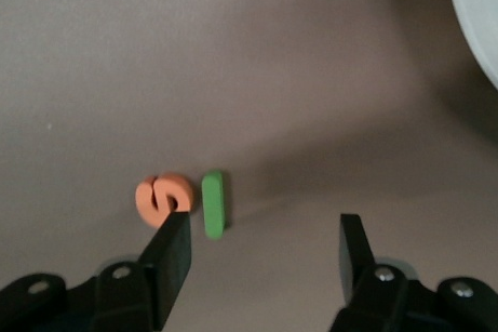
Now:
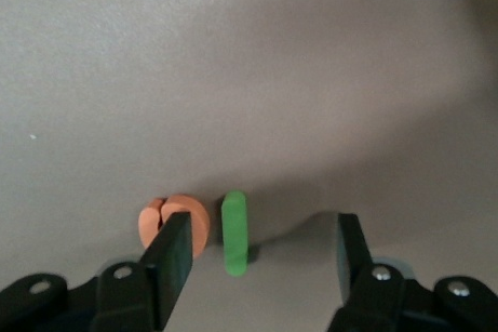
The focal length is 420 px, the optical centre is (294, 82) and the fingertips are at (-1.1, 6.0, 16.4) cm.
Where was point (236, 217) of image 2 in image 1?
[215, 190]
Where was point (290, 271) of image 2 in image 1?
[260, 235]
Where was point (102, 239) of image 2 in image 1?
[103, 212]
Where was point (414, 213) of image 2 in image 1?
[365, 192]
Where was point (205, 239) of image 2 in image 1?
[189, 210]
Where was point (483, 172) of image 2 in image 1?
[419, 159]
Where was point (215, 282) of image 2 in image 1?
[196, 245]
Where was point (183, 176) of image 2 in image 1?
[171, 158]
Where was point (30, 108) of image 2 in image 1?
[48, 103]
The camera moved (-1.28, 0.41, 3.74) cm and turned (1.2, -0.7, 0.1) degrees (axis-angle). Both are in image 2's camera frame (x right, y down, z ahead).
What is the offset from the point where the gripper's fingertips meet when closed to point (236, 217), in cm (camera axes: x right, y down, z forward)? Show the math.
Match in image 1: (215, 190)
Lens distortion: small
Without the rotation = (215, 190) rotated by (-1.2, 0.7, -0.1) degrees = (220, 199)
Disparity in y = 199 − 217 = -18 px
Pixels from centre = 199 − 82 = 117 px
Depth = (focal length × move down − pixels from centre × move ahead) / disparity = (420 × 0.41 − 117 × 3.74) / (-18) = (172.2 − 437.58) / (-18) = -265.38 / (-18) = 14.7 cm
Right of the camera = (x − centre x) × depth / focal length = (236 − 294) × 14.7 / 420 = -2.0 cm
Down from the camera = (y − centre y) × depth / focal length = (217 − 82) × 14.7 / 420 = 4.7 cm
Offset = (right, down, depth) − fingertips = (-2.0, 4.7, 14.7) − (-1.1, 6.0, 16.4) = (-0.9, -1.3, -1.7) cm
Between the fingers? maybe
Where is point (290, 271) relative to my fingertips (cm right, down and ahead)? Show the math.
Match in image 1: (260, 235)
Lens distortion: small
Without the rotation = (260, 235) rotated by (-1.2, 0.7, -0.1) degrees = (265, 245)
Disparity in y = 245 − 271 = -26 px
Pixels from centre = 245 − 82 = 163 px
Depth = (focal length × move down − pixels from centre × move ahead) / disparity = (420 × 0.41 − 163 × 3.74) / (-26) = (172.2 − 609.62) / (-26) = -437.42 / (-26) = 16.8 cm
Right of the camera = (x − centre x) × depth / focal length = (290 − 294) × 16.8 / 420 = -0.2 cm
Down from the camera = (y − centre y) × depth / focal length = (271 − 82) × 16.8 / 420 = 7.6 cm
Offset = (right, down, depth) − fingertips = (-0.2, 7.6, 16.8) − (-1.1, 6.0, 16.4) = (0.9, 1.6, 0.4) cm
Between the fingers? maybe
